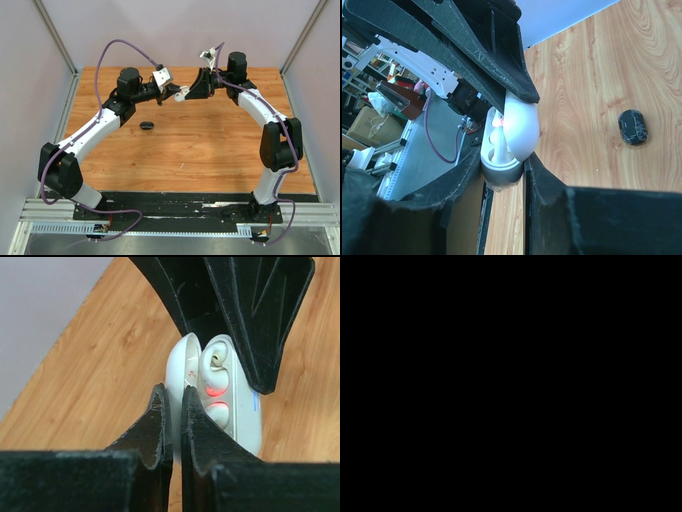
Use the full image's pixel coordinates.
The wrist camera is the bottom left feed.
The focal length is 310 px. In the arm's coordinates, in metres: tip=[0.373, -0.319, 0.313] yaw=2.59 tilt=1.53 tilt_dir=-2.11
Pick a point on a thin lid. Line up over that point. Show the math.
Thin lid: at (184, 369)
Going straight down, the gripper lands at: (178, 392)
Gap right in the picture: about 0.006 m
Gap up in the picture: about 0.005 m
Picture right, in the arm's axes = (cos(yaw), sin(yaw)) = (cos(2.59), sin(2.59)) = (-0.852, 0.524)
Picture up, in the arm's axes = (-sin(yaw), cos(yaw)) = (-0.524, -0.852)
Move = gap right * picture right + gap up * picture up = 0.006 * (-0.852, 0.524) + 0.005 * (-0.524, -0.852) = (-0.008, -0.001) m
New position = tip + move = (0.373, -0.319) + (-0.008, -0.001) = (0.365, -0.320) m
Distance to move = sqrt((-0.008)^2 + (-0.001)^2) = 0.008 m
Lined up before the move (within 0.02 m)? 0.008 < 0.02, so yes
